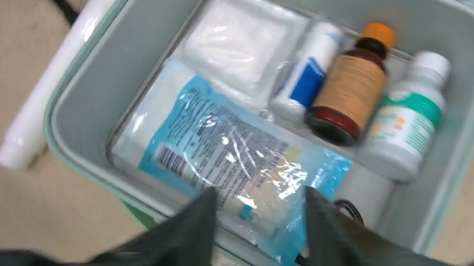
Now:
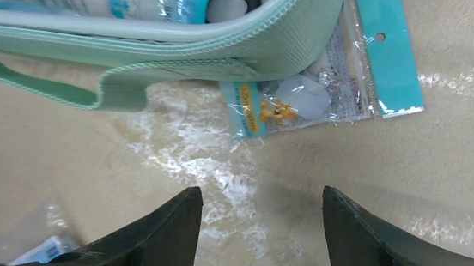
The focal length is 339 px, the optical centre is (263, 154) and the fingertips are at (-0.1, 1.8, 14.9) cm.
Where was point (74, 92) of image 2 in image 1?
out of view
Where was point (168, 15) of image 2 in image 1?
[275, 234]
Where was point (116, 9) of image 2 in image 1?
[243, 215]
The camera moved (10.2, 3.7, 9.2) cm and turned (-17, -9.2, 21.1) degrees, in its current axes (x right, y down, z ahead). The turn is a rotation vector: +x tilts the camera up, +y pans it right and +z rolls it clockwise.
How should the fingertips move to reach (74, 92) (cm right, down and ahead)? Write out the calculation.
In image 1: out of view, so can't triangulate
Estimated depth ≈ 13.9 cm
Right of the camera ≈ -7.9 cm
Down from the camera ≈ -2.6 cm
From the fingertips = (right, down, depth) - fingertips = (-7.9, -2.6, 13.9) - (-0.1, 1.8, 14.9) = (-7.8, -4.4, -1.0) cm
Between the fingers? no
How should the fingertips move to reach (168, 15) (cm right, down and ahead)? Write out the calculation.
In image 1: (275, 234)
Lens distortion: small
Without the rotation = (275, 234) rotated by (17, 9.2, -21.1) degrees = (338, 115)
Shift in x = 338 - 168 = 170 px
Pixels from centre = 338 - 263 = 75 px
Depth = (focal length · move right - pixels from centre · move ahead) / shift = (339 · 10.2 - 75 · 9.2) / 170 = (3457.8 - 690) / 170 = 2767.8 / 170 = 16.3 cm
Right of the camera = (x - centre x) · depth / focal length = (168 - 263) · 16.3 / 339 = -4.6 cm
Down from the camera = (y - centre y) · depth / focal length = (15 - 154) · 16.3 / 339 = -6.7 cm
From the fingertips = (right, down, depth) - fingertips = (-4.6, -6.7, 16.3) - (-0.1, 1.8, 14.9) = (-4.5, -8.5, 1.4) cm
Between the fingers? no
